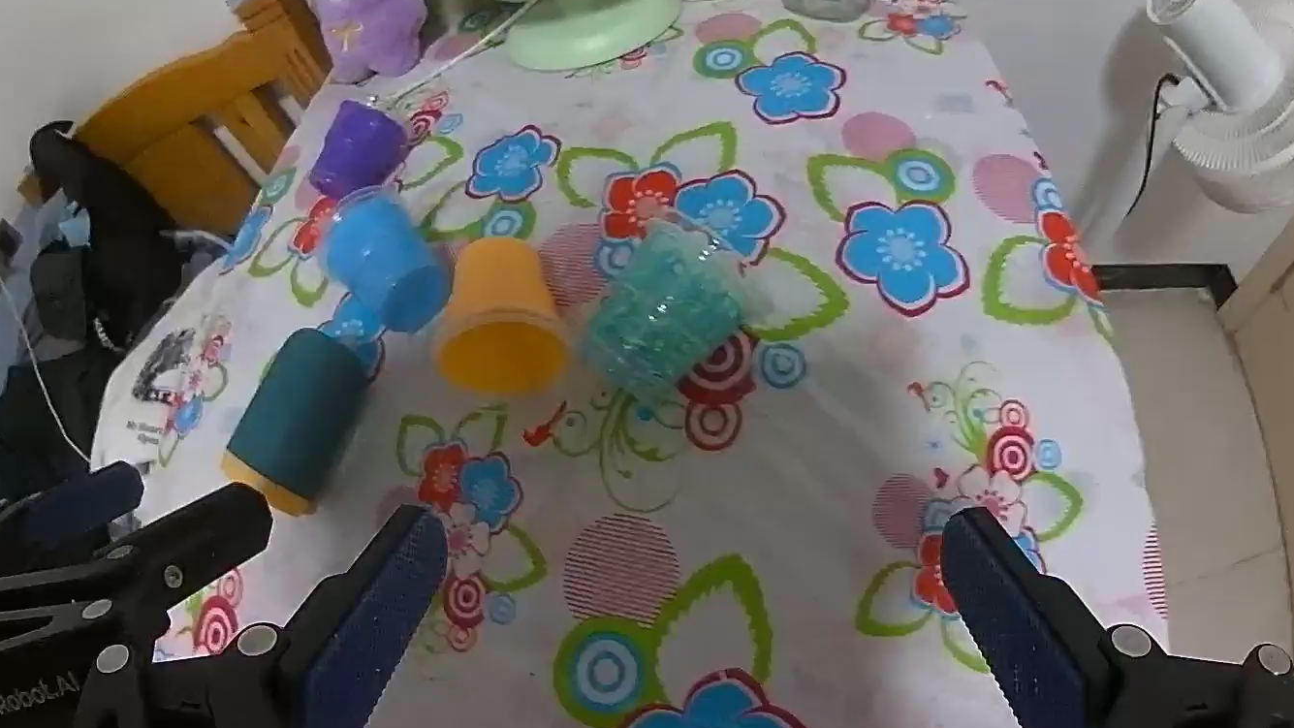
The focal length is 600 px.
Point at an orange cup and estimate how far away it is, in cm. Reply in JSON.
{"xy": [489, 302], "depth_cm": 27.8}
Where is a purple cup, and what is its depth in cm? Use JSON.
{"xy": [364, 144], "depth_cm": 41.5}
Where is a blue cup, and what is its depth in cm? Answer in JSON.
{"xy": [369, 250], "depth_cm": 33.2}
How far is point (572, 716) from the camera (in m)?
0.242
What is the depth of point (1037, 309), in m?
0.307
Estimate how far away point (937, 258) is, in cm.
33.3
